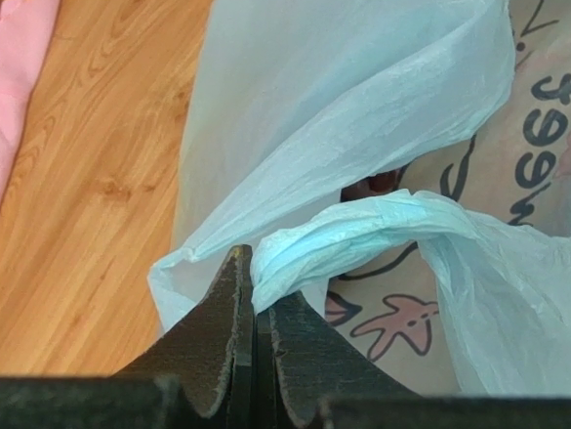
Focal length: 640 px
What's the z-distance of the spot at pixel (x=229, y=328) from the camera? 9.9 centimeters
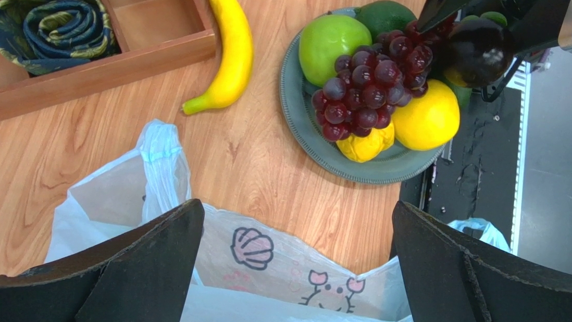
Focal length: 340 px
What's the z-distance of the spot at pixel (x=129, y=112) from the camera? 36.9 centimeters
